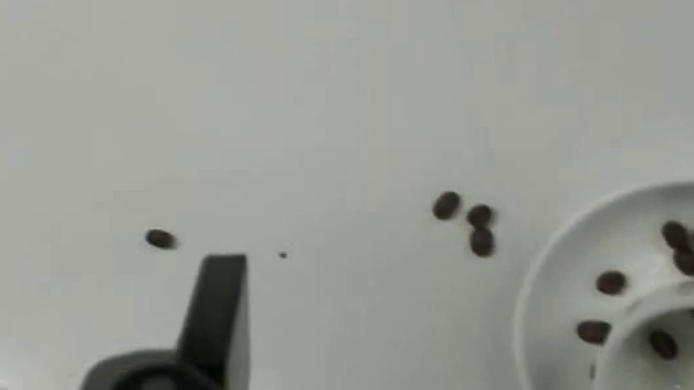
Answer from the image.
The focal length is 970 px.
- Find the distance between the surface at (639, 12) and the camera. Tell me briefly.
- Maybe 32.8 cm.
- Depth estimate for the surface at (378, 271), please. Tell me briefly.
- Estimated at 38.3 cm.
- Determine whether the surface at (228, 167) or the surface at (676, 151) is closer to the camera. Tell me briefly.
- That would be the surface at (676, 151).
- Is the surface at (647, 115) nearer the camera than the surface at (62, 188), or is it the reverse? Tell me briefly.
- Closer: the surface at (647, 115)
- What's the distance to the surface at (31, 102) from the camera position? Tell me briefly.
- Somewhere near 40.9 cm.
